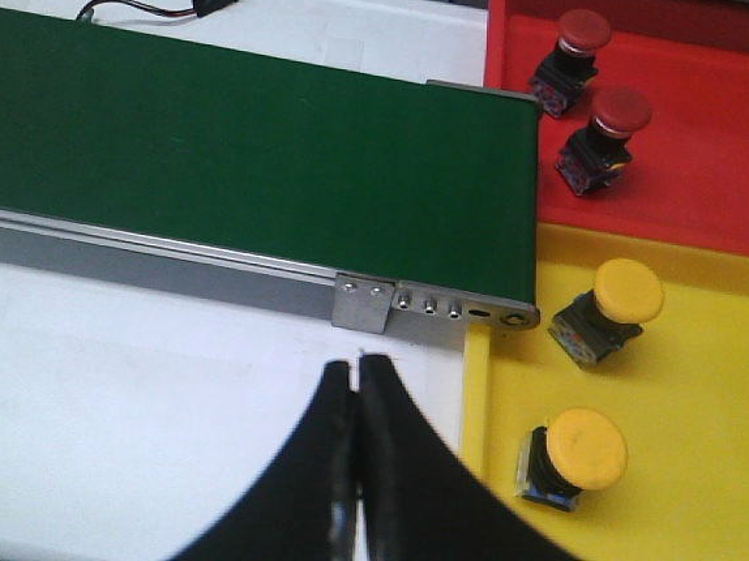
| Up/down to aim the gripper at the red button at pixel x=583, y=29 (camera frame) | up |
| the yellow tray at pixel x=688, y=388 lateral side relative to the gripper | right |
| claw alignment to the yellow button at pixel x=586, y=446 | right: 0.106 metres, down: 0.130 metres |
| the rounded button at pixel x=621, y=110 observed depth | 0.415 metres |
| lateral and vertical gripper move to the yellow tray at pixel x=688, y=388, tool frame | right: 0.203 metres, down: 0.160 metres |
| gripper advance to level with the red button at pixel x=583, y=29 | 0.378 metres |
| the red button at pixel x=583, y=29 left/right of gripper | right |
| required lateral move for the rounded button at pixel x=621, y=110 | right |
